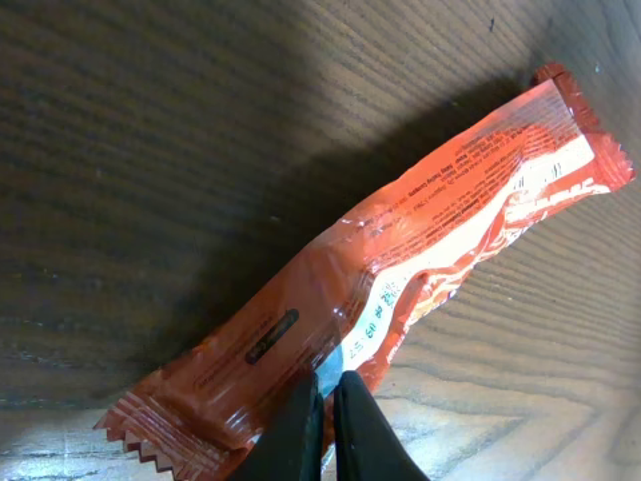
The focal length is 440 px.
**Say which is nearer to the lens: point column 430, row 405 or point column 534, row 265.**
point column 430, row 405

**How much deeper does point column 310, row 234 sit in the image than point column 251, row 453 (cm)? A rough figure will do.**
6

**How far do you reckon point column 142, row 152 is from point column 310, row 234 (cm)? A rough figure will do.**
5

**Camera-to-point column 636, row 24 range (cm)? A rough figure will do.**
21

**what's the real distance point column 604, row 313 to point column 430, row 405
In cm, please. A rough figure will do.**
16

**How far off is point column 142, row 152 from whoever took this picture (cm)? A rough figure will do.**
9

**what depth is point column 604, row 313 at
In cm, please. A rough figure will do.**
26

